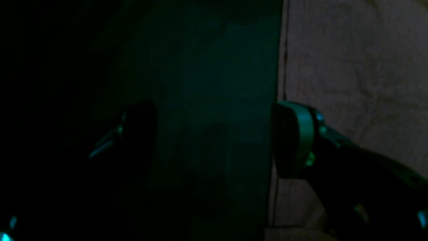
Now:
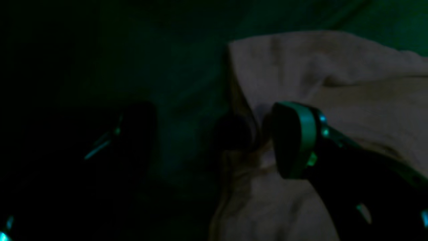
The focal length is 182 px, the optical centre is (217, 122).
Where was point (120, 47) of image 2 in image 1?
[205, 26]
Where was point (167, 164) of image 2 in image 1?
[239, 107]
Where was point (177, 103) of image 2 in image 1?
[243, 61]
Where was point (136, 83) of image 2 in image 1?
[216, 49]
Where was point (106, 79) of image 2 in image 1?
[197, 48]
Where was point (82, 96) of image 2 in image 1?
[182, 60]
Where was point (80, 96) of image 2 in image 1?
[181, 61]
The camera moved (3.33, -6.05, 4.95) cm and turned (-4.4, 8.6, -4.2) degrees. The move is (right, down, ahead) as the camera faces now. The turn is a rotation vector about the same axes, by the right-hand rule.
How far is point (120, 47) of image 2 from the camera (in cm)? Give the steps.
Same point in image 1: (205, 26)
Lens distortion: small
With the camera's turn undone = (205, 26) rotated by (4.4, -8.6, 4.2) degrees = (184, 4)
Shift in x = 184 − 120 = 64 px
Pixels from centre = 184 − 217 = -33 px
Depth = (focal length × move right − pixels from centre × move ahead) ÷ shift = (182 × 3.33 − (-33) × 4.95) ÷ 64 = (606.06 − (-163.35)) ÷ 64 = 769.41 ÷ 64 = 12.0 cm
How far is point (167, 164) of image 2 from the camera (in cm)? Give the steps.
Same point in image 1: (239, 107)
Lens distortion: small
With the camera's turn undone = (239, 107) rotated by (4.4, -8.6, 4.2) degrees = (213, 94)
Shift in y = 94 − 164 = -70 px
Pixels from centre = 94 − 122 = -28 px
Depth = (focal length × move down − pixels from centre × move ahead) ÷ shift = (182 × (-6.05) − (-28) × 4.95) ÷ (-70) = (-1101.1 − (-138.6)) ÷ (-70) = -962.5 ÷ (-70) = 13.8 cm
